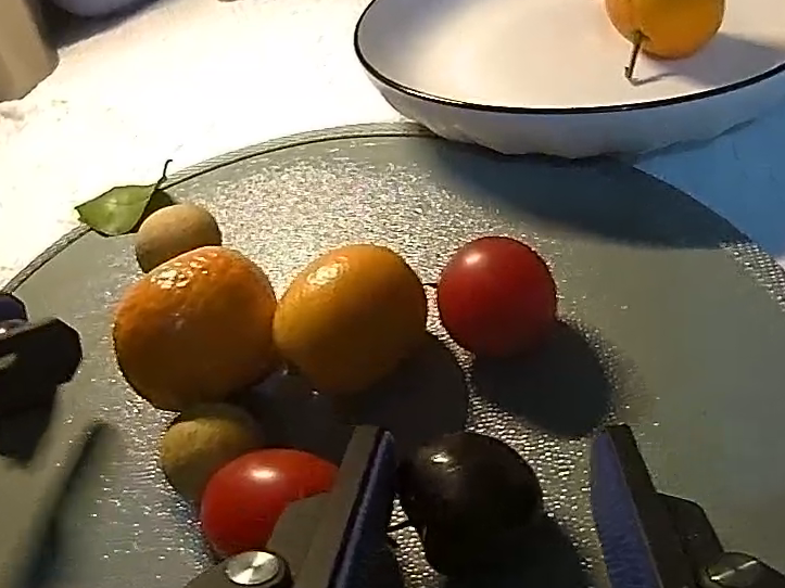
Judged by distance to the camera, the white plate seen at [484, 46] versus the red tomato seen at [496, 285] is farther.
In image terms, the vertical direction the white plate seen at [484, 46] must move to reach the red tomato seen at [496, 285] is down.
